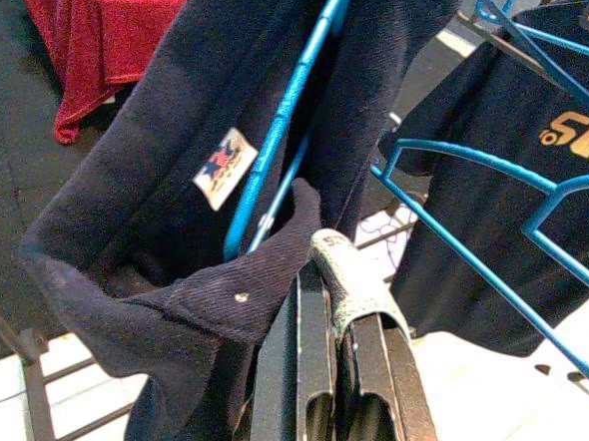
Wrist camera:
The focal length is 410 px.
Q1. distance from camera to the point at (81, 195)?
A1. 14.3 centimetres

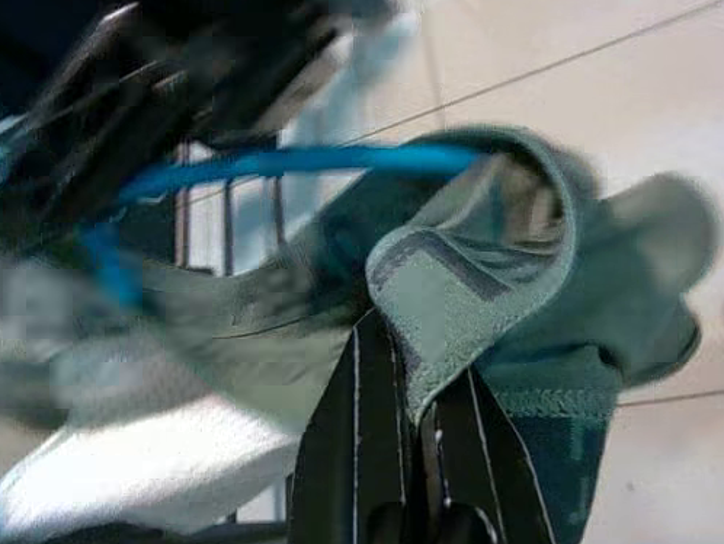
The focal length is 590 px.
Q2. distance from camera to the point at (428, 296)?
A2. 9.2 centimetres

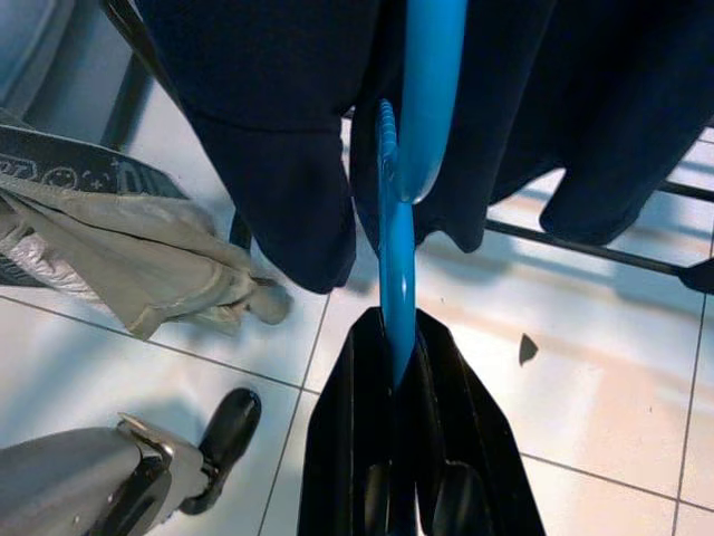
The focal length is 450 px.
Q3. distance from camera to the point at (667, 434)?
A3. 64.3 centimetres

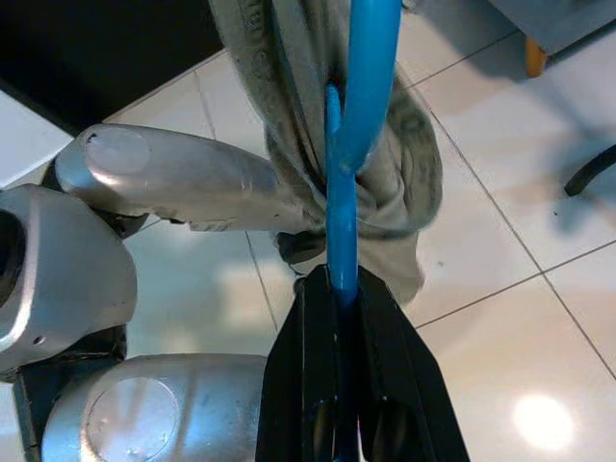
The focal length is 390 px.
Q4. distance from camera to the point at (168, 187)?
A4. 35.5 centimetres

